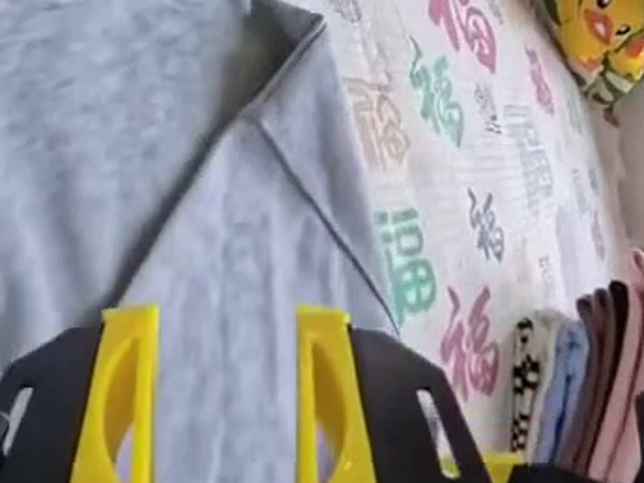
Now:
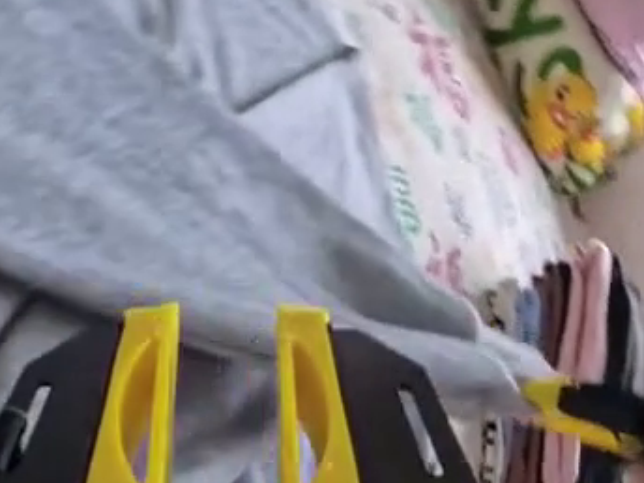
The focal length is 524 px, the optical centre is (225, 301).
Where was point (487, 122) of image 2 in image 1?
[515, 50]
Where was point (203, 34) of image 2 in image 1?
[30, 170]
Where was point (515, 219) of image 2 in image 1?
[551, 181]
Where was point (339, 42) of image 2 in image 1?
[303, 32]
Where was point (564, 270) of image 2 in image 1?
[619, 298]
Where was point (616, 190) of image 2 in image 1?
out of view
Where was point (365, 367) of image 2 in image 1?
on the gripper
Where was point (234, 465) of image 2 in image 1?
out of view
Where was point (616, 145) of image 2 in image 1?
out of view
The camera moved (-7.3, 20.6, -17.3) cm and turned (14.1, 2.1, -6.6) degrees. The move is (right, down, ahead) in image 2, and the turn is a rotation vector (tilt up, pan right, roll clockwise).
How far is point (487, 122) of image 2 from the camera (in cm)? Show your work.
In image 1: (515, 50)
Lens distortion: too large to triangulate
Estimated depth ≈ 92.4 cm
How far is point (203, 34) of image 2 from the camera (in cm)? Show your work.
In image 1: (30, 170)
Lens distortion: too large to triangulate
Estimated depth ≈ 40.0 cm
